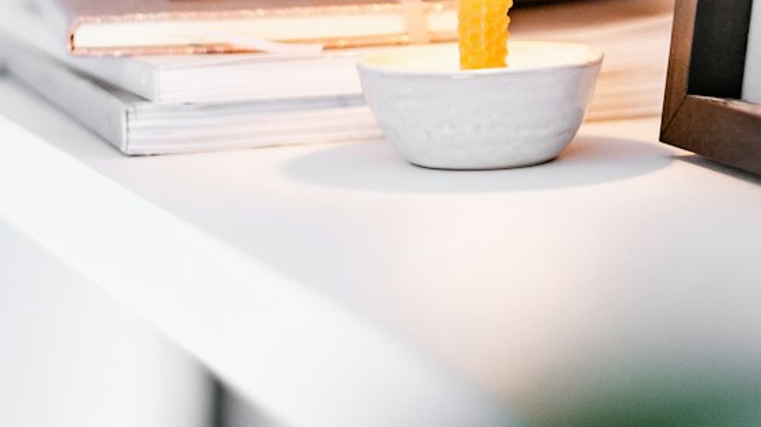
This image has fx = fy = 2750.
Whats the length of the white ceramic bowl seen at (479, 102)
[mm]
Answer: About 71 mm.
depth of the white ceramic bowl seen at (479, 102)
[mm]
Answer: About 884 mm.
